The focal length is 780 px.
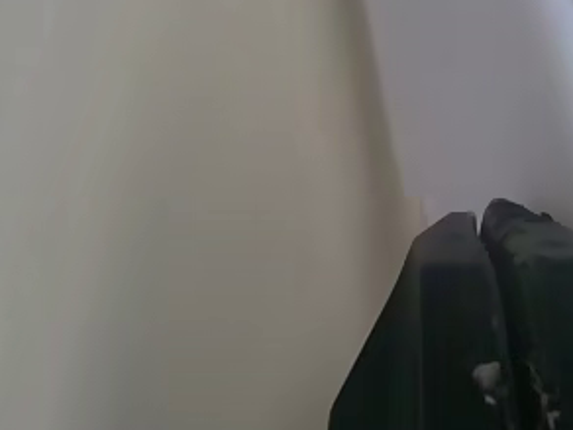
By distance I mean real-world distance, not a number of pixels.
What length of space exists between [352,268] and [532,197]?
0.094 meters

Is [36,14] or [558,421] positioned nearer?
[558,421]

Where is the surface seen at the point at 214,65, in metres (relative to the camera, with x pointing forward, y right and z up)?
(0.221, -0.019, 0.042)

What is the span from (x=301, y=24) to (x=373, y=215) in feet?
0.202

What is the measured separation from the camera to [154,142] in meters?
0.215

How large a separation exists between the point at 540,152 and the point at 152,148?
0.133 m

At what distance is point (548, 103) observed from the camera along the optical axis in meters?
0.097

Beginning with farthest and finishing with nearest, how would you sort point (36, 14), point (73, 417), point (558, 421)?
1. point (36, 14)
2. point (73, 417)
3. point (558, 421)

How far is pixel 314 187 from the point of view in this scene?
20.3 cm

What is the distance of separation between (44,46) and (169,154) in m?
0.053

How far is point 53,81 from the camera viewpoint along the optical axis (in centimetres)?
22.7

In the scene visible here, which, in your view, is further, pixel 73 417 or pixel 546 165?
pixel 73 417

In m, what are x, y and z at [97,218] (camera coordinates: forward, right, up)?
(0.210, -0.047, -0.001)

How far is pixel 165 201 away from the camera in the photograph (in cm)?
20.8

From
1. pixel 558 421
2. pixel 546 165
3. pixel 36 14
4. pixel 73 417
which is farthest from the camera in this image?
pixel 36 14

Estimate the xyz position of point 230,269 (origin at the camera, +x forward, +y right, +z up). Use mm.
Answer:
(199, -13, -13)

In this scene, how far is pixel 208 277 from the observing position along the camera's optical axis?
0.199 meters

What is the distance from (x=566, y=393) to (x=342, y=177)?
14.5 centimetres

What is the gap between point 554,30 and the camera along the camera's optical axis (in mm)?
95

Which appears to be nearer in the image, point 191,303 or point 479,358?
point 479,358

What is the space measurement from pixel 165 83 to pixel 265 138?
3.4 cm

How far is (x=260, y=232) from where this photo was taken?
0.660ft

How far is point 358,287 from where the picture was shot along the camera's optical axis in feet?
0.630
